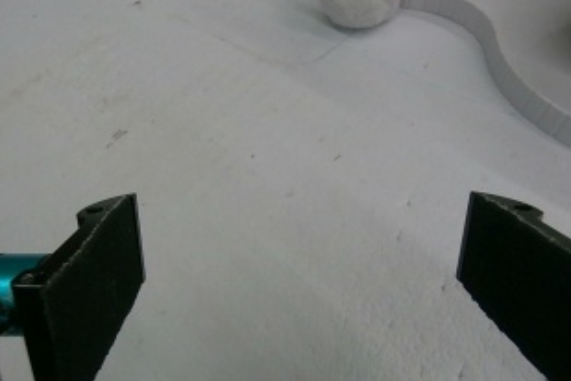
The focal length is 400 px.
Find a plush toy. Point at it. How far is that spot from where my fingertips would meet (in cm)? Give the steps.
Where the fingertips would meet: pixel (289, 222), depth ≈ 11.2 cm
Plush toy: pixel (361, 0), depth ≈ 23.9 cm
Forward = object depth - fingertip depth = 23.9 - 11.2 = 12.7 cm
Right of the fingertips ≈ 5.3 cm
Down from the fingertips ≈ -12.5 cm
Straight-line distance = √(forward² + right² + down²) = √(12.7² + 5.3² + (-12.5)²) = 18.6 cm
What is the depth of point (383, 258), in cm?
17.2
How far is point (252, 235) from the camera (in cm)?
18.5
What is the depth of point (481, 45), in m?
0.243
